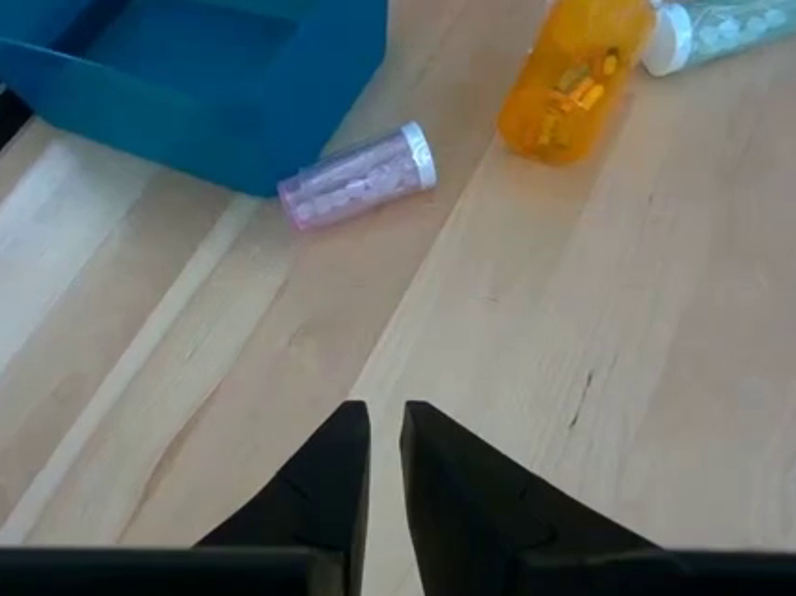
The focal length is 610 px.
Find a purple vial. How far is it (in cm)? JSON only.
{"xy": [360, 174], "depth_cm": 24.4}
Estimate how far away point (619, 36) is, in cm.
23.3
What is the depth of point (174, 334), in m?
0.249
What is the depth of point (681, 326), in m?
0.210
